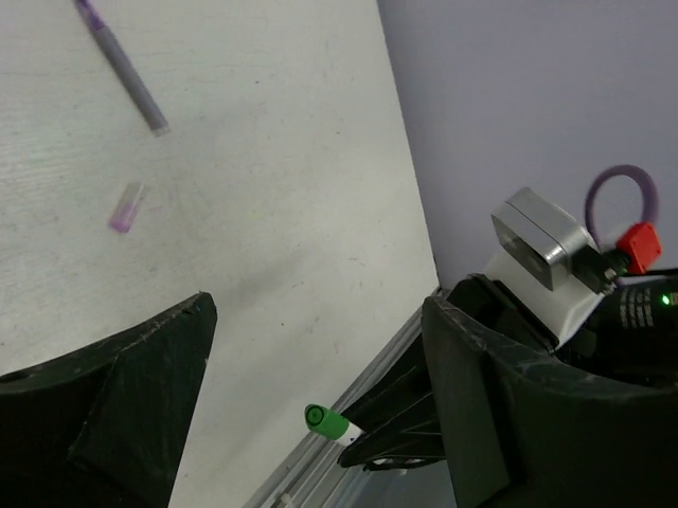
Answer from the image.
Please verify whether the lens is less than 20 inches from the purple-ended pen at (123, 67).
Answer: yes
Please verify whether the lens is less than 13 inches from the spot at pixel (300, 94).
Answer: no
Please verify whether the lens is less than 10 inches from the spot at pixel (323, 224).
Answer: no
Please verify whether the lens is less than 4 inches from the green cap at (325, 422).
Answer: no
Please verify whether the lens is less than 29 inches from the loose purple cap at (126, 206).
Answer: yes
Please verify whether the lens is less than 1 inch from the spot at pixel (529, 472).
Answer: no
